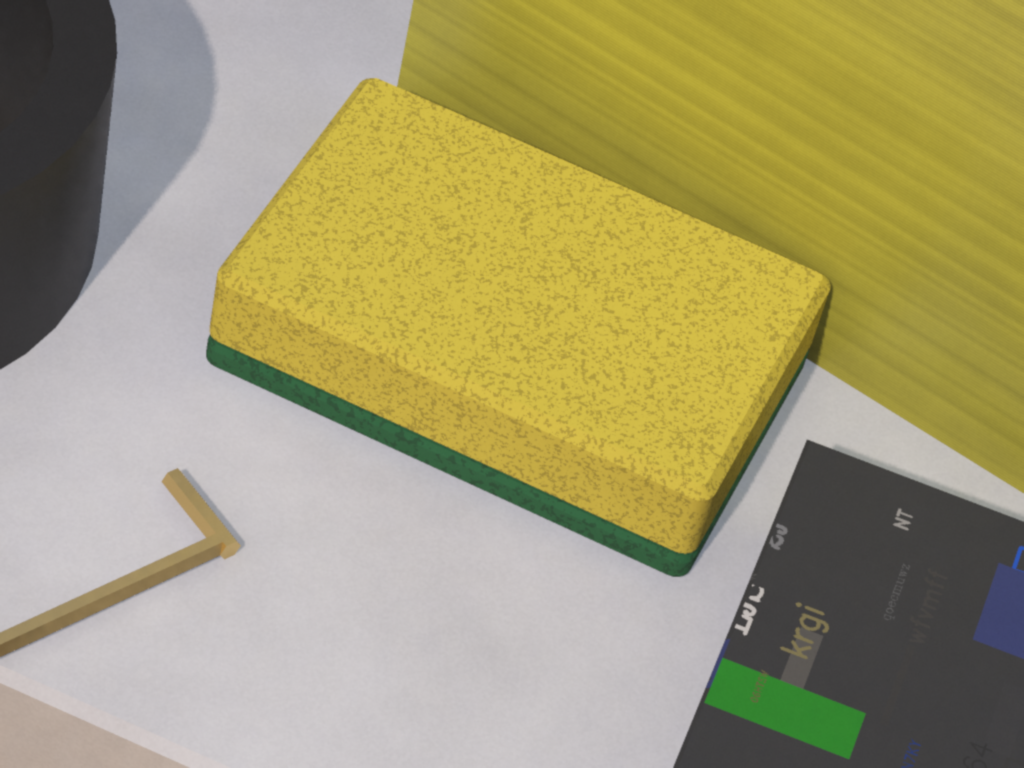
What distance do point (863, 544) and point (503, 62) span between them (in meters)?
0.129

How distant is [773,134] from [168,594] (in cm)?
14.1

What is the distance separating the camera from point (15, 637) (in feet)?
1.910

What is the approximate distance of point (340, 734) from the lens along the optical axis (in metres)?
0.585

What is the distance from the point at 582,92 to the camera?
2.150 feet

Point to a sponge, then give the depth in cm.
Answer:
[517,323], 62.0 cm

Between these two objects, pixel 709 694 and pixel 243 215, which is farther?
pixel 243 215

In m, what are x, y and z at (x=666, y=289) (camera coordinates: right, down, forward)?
(0.029, -0.018, 0.632)

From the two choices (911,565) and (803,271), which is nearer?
(911,565)

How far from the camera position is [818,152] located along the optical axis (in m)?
0.627

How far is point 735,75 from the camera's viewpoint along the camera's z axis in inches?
24.75

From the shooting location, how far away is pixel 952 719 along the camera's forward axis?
57.5cm

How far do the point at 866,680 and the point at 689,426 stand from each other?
6.1 centimetres

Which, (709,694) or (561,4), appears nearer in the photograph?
(709,694)

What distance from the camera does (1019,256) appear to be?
0.613m

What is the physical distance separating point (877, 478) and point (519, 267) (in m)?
0.077

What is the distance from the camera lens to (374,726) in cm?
58.7

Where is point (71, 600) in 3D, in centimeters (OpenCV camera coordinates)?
(-7.6, 3.7, 58.9)
